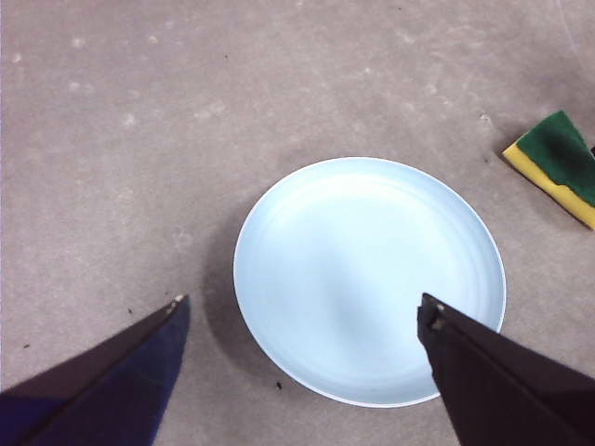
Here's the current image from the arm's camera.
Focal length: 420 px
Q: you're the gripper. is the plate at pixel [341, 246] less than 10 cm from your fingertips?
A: no
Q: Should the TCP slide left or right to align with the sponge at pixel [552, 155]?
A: right
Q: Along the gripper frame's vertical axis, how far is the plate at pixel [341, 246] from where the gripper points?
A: down by 6.8 cm
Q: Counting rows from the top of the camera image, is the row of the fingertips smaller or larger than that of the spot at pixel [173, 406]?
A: smaller
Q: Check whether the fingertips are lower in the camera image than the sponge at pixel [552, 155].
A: yes
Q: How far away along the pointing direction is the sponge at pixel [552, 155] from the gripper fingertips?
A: 25.4 cm
